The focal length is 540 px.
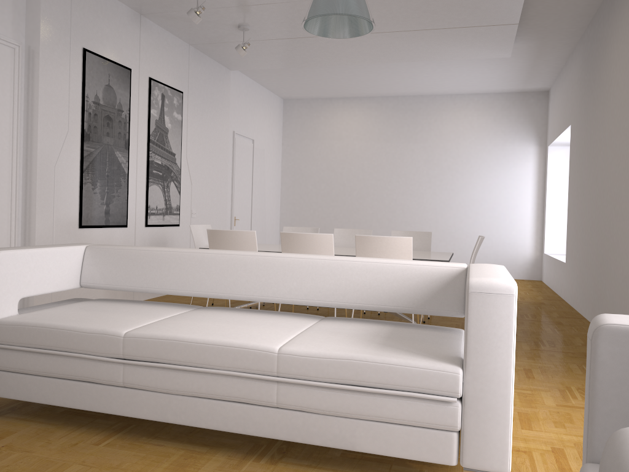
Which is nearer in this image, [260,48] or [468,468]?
[468,468]

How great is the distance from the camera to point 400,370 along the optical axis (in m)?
2.14

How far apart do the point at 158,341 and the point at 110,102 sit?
4069mm

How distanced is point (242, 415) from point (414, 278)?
3.49 feet

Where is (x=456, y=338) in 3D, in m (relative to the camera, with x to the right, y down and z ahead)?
(0.67, 0.54, 2.57)

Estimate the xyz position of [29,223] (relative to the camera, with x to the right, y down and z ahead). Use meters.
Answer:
(-2.56, -0.01, 4.88)

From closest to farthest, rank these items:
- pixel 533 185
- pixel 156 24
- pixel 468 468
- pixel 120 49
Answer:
pixel 468 468 < pixel 120 49 < pixel 156 24 < pixel 533 185

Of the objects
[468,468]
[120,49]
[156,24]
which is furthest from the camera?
[156,24]

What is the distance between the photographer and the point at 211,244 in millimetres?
4933

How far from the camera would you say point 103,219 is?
5722 mm

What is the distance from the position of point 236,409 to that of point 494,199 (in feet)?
29.2

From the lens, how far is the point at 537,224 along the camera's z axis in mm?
10117

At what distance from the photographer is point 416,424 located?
2.13 metres

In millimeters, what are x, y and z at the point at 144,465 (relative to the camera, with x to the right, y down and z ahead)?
(-718, 1014, 2294)

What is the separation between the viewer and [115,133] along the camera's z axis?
5860 mm

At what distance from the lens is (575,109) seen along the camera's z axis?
286 inches

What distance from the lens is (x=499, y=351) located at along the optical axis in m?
2.04

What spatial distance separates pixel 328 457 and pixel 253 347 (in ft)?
2.03

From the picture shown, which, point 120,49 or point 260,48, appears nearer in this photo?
point 120,49

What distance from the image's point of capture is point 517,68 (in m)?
8.62

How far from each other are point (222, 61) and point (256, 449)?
22.0 feet

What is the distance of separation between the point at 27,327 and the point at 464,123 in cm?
924

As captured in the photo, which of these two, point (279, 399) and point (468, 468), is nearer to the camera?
point (468, 468)
